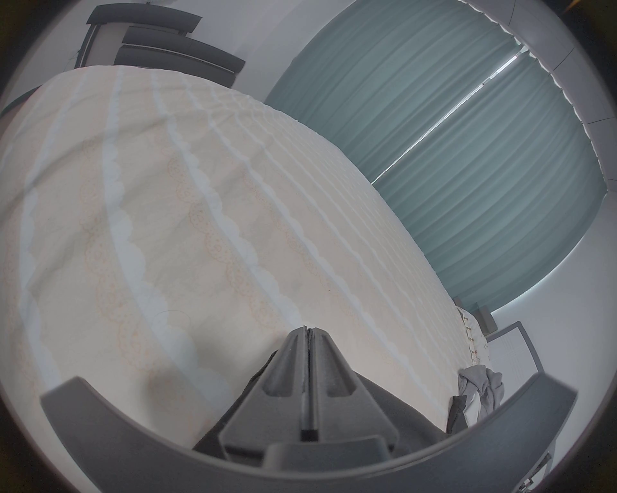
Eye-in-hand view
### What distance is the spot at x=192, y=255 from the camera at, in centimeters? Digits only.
10.0

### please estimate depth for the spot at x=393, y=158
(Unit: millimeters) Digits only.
1171

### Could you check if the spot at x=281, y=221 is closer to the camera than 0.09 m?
no

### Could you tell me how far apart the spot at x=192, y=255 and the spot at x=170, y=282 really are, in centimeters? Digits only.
2.5

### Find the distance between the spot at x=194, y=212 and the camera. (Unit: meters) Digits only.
0.117

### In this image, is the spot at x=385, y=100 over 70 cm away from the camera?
yes

